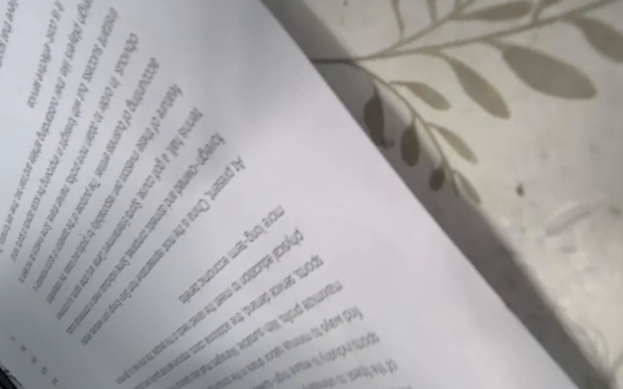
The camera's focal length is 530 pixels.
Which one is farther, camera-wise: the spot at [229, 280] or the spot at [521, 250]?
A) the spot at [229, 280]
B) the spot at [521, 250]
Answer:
A
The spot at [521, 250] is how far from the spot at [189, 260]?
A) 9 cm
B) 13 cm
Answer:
A
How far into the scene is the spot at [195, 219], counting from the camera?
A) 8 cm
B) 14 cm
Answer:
B
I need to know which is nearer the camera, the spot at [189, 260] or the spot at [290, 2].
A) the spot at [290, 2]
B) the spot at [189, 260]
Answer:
A
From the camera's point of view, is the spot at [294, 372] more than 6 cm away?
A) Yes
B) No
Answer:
A
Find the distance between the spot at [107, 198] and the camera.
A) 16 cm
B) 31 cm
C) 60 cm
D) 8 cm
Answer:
A
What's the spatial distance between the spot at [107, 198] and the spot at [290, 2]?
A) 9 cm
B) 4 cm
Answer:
A
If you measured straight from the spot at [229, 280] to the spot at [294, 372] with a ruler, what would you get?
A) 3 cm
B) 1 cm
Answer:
A
